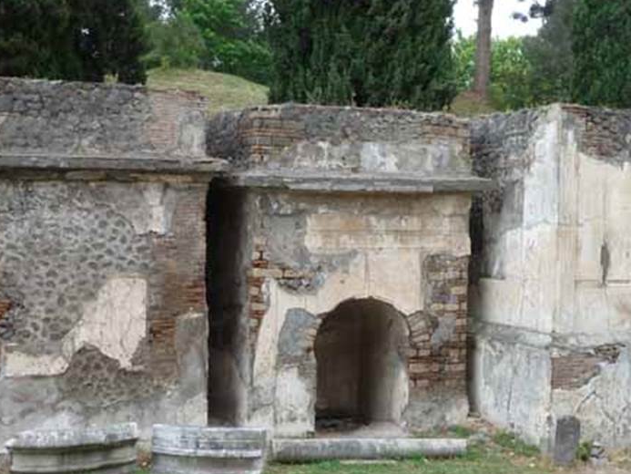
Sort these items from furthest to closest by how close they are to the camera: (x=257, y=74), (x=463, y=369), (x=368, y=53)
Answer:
(x=257, y=74), (x=368, y=53), (x=463, y=369)

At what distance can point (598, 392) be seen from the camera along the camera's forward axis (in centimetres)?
1148

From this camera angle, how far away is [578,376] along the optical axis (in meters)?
11.4

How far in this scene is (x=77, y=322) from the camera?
1086cm

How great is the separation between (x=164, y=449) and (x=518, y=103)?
2567 cm

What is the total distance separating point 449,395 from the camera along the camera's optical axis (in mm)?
12292

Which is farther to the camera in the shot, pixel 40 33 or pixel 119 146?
pixel 40 33

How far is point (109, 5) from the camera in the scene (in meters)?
16.6

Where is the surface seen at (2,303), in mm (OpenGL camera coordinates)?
(-3210, -678, -10597)

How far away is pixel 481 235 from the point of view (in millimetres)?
13137

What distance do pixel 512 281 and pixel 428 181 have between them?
64.1 inches

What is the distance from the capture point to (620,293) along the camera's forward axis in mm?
11745

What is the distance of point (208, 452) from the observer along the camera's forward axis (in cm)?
995

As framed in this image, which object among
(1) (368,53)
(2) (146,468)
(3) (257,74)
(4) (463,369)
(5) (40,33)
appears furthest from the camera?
(3) (257,74)

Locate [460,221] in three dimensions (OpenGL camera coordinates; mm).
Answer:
(1736, 191, -12291)

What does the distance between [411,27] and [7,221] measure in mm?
11408

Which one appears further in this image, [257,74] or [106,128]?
[257,74]

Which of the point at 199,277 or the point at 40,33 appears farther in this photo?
the point at 40,33

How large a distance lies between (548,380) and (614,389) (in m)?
0.87

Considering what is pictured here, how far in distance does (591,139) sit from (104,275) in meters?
5.60

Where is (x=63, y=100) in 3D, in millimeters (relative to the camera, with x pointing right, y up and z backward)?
(-2640, 1424, -10859)

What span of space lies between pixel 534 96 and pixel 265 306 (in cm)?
2465

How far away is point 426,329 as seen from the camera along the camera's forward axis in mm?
12153
